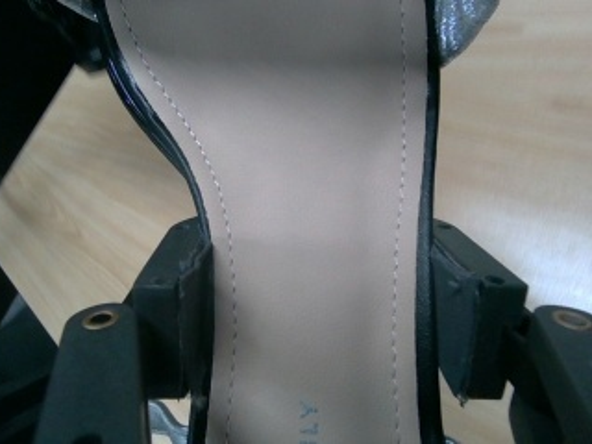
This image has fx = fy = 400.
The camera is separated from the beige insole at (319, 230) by 8.9 centimetres.
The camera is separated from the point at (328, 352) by 8.7 centimetres.
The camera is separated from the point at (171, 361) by 7.0 centimetres.
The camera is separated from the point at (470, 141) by 26.1 centimetres.
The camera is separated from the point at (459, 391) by 7.7 centimetres.
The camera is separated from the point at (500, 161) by 24.7 centimetres.
